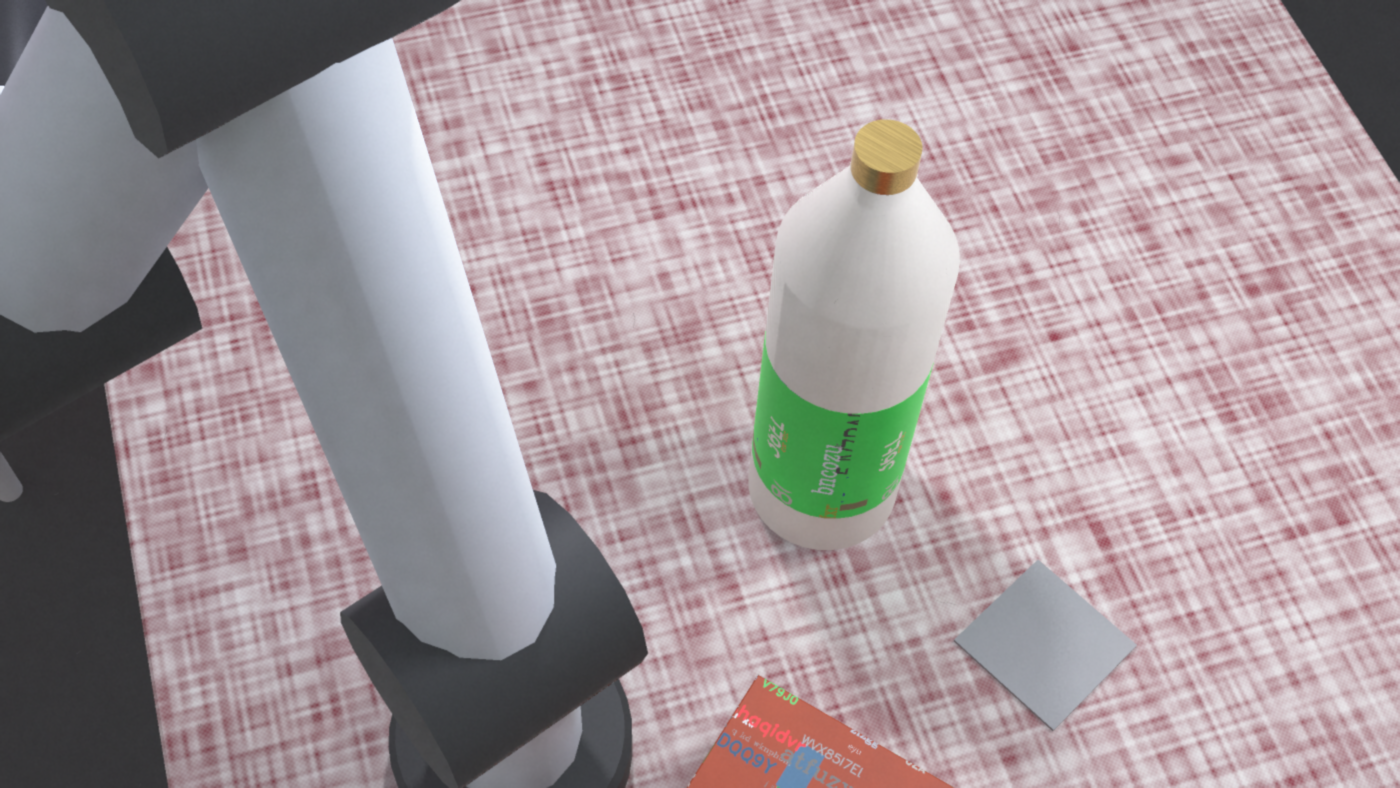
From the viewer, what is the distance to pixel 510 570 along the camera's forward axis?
718mm

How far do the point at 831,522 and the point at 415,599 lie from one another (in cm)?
31.5

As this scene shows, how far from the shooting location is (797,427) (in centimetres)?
89.5

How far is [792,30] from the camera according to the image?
1.208 metres

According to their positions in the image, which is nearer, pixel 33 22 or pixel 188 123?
pixel 188 123

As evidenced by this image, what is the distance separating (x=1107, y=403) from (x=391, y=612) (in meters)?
0.496

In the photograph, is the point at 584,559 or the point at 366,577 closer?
the point at 584,559

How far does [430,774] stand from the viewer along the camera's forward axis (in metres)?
0.886

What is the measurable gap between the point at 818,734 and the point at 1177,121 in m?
0.542

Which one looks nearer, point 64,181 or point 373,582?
point 64,181

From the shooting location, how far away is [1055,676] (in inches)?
37.80

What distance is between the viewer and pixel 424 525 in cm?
68.0

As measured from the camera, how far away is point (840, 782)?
0.853m

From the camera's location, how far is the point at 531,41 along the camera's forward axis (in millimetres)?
1195

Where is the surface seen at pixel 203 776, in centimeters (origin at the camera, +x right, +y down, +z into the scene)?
(-26.4, 20.3, 91.8)

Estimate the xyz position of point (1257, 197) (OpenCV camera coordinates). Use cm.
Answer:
(36.9, -13.0, 114.4)

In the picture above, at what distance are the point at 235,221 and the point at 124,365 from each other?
0.126 meters

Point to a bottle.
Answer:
(850, 343)
